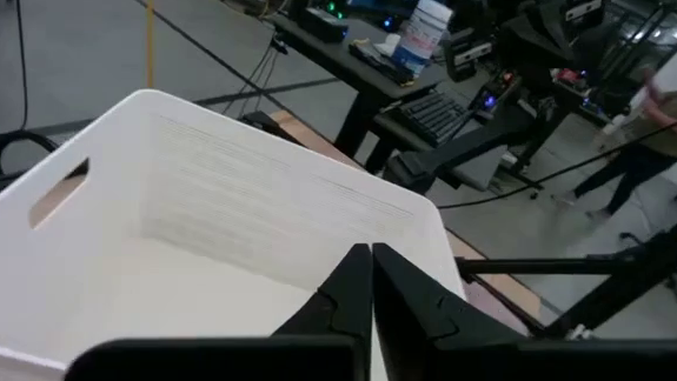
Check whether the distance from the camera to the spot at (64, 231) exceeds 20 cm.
Yes

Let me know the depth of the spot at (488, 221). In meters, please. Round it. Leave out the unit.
3.06

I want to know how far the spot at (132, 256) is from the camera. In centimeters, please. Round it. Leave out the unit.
49

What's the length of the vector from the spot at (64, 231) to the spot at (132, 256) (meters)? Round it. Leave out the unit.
0.17

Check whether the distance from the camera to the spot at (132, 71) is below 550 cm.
Yes

